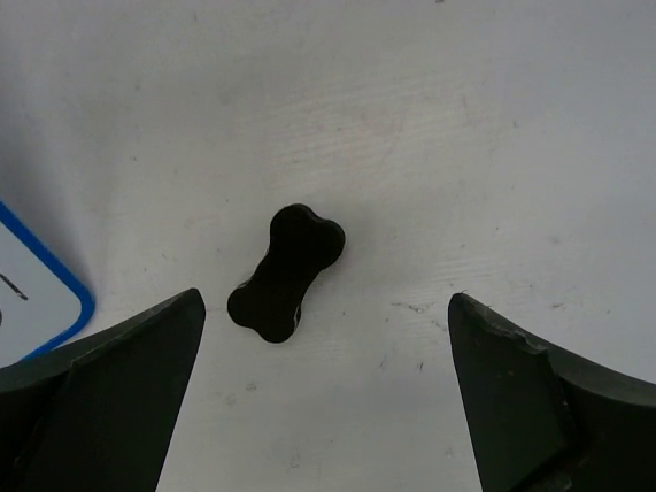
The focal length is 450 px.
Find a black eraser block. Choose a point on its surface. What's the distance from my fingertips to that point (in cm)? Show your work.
Where the fingertips would meet: pixel (324, 304), depth: about 14.9 cm
Black eraser block: pixel (306, 241), depth: about 23.1 cm
Forward = object depth - fingertip depth = 23.1 - 14.9 = 8.2 cm
Right of the fingertips: about -1.3 cm
Down from the fingertips: about -2.3 cm
Distance = sqrt(forward^2 + right^2 + down^2) = sqrt(8.2^2 + (-1.3)^2 + (-2.3)^2) = 8.6 cm
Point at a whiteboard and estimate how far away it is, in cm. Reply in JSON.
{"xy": [33, 304], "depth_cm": 26.3}
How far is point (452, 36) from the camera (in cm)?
23.0
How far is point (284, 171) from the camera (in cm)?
24.5
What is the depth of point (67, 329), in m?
0.264
